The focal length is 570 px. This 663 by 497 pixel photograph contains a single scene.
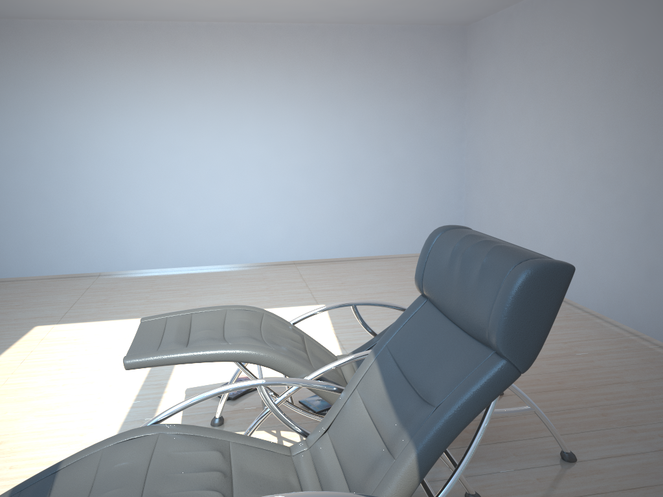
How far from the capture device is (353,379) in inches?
87.7

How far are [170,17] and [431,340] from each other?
5.68m

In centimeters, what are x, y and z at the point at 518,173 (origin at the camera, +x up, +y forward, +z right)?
(81, 621, 203)

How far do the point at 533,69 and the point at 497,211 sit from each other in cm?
167

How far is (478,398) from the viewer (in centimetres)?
161

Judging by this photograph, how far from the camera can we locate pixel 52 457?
297 centimetres

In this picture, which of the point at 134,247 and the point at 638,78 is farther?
the point at 134,247

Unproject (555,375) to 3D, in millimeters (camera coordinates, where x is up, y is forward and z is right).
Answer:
(-850, 3834, 1498)

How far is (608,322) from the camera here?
4.87 meters

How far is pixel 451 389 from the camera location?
1.69 meters

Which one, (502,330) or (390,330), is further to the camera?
(390,330)

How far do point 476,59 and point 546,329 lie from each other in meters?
6.17

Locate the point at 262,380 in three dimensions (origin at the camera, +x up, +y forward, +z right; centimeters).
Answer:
(-52, 225, -27)

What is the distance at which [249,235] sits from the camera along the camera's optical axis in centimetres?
722

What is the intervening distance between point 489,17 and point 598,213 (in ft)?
9.86

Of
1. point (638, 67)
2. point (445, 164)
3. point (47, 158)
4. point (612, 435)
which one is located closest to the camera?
point (612, 435)

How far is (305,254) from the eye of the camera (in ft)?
24.3

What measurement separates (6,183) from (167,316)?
4739 millimetres

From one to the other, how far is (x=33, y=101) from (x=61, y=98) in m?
0.29

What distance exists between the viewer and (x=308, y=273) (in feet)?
22.5

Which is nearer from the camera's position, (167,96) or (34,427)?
(34,427)

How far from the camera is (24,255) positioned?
677cm

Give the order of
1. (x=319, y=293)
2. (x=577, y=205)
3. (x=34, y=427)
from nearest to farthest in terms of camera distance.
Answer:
(x=34, y=427), (x=577, y=205), (x=319, y=293)
